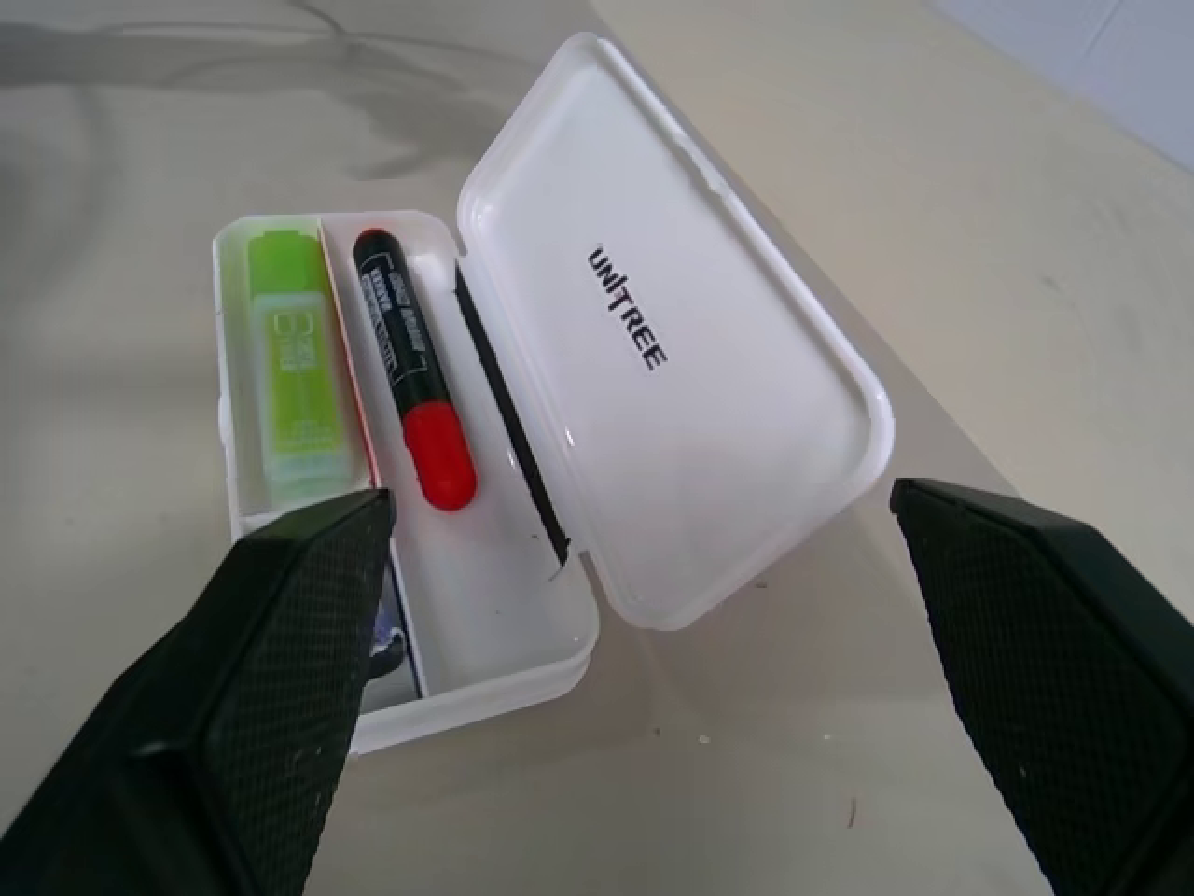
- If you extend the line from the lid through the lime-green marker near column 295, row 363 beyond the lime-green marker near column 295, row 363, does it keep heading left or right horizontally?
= left
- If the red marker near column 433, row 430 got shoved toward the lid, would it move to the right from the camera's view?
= yes
